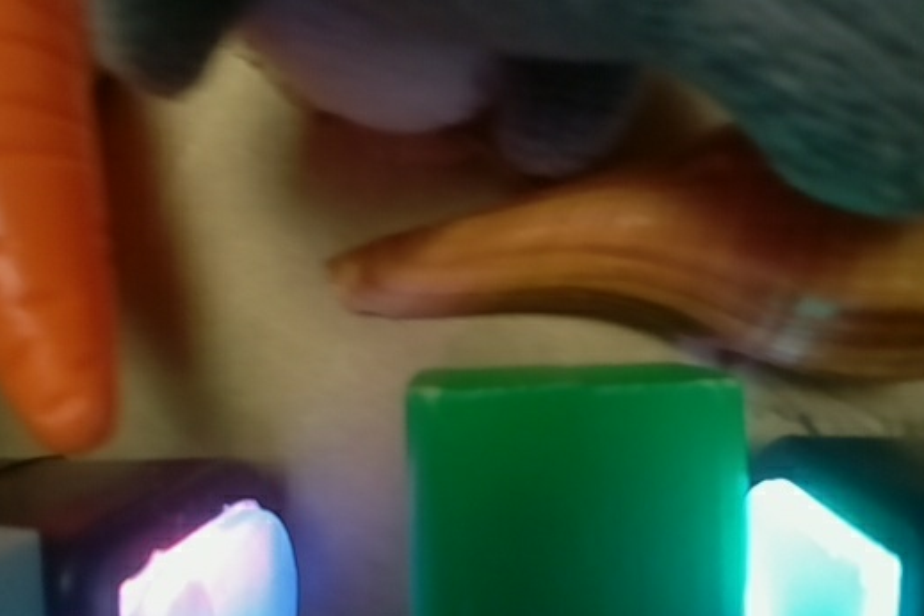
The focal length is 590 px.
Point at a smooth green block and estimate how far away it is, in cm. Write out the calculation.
Position in the image: (583, 490)
Edges: (413, 536), (745, 536)
Apparent span = 745 - 413 = 332 px
Actual span ≈ 2.9 cm
Distance from the camera = focal length · actual span / apparent span = 590 · 2.9 / 332 = 5.2 cm
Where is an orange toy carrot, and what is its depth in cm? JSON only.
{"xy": [24, 246], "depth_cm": 4.6}
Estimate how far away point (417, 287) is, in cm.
6.4
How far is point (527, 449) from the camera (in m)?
0.05
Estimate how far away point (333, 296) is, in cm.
6.8
